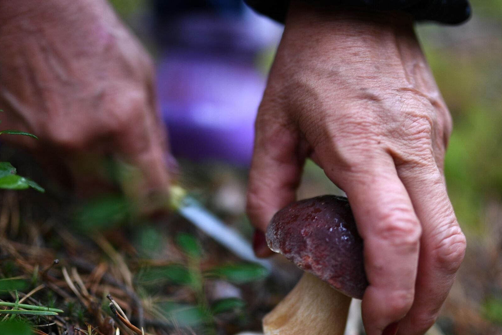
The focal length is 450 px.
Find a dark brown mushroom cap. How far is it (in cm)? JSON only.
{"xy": [321, 241], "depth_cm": 18.3}
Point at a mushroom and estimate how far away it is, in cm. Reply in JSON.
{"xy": [319, 284], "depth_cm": 20.8}
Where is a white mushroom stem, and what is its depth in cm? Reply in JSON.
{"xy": [307, 327], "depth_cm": 21.2}
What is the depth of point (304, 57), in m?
0.209
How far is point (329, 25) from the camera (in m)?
0.208
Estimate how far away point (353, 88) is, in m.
0.192
